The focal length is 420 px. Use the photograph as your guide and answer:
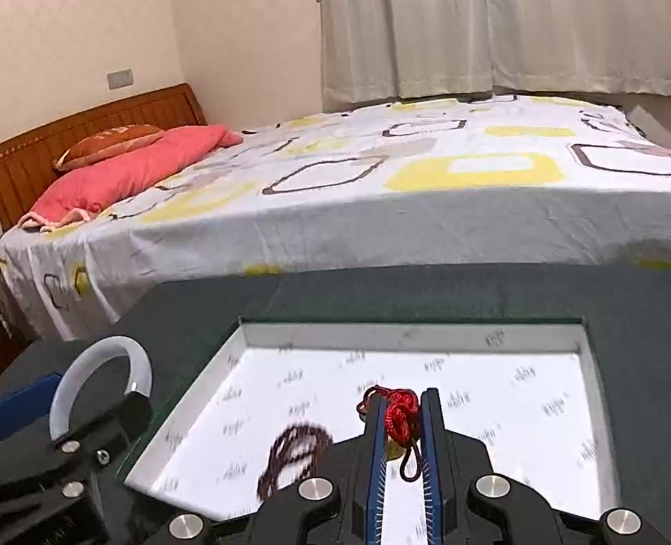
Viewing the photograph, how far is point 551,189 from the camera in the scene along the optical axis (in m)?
0.470

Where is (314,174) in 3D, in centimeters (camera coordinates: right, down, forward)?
(-4.5, -19.4, 82.4)

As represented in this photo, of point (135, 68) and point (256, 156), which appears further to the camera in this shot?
point (135, 68)

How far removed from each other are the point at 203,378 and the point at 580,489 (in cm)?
31.8

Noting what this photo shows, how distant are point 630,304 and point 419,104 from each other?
1.495 m

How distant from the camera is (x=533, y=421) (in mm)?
260

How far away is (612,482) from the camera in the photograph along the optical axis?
0.568ft

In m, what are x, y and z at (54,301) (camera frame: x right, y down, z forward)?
(-0.791, 0.061, 0.982)

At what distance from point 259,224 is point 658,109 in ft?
5.994

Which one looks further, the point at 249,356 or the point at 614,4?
the point at 614,4

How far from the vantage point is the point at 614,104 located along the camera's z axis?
1.447 meters

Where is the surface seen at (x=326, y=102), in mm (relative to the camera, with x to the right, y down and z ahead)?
(-66, -842, 1979)

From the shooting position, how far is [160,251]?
76.1 centimetres

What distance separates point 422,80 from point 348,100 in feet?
1.204

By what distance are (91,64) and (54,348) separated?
1735 mm

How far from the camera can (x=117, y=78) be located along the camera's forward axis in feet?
5.825

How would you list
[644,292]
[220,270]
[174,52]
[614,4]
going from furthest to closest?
1. [174,52]
2. [614,4]
3. [220,270]
4. [644,292]

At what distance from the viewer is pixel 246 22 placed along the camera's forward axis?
1928 millimetres

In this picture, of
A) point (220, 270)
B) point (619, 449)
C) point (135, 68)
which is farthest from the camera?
point (135, 68)

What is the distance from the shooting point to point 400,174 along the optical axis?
0.661 metres

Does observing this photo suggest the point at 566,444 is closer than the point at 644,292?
Yes

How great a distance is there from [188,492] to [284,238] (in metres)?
0.427

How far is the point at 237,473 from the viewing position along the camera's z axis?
0.284m
